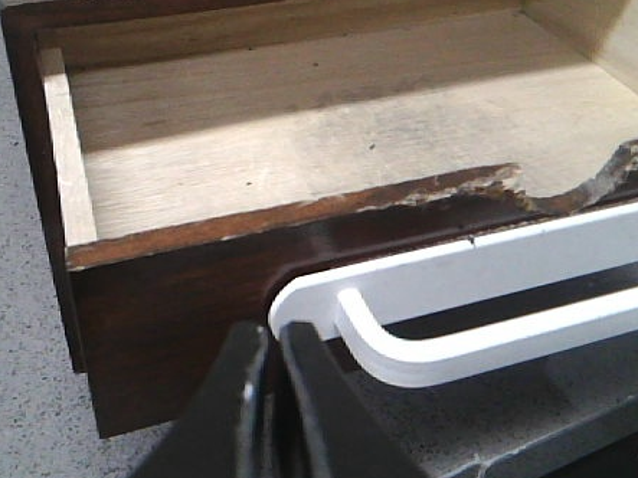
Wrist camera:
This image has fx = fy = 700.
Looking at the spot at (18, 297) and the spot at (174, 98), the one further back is the spot at (18, 297).
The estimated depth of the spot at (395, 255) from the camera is 20.7 centimeters.
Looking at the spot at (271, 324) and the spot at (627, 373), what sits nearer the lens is the spot at (271, 324).
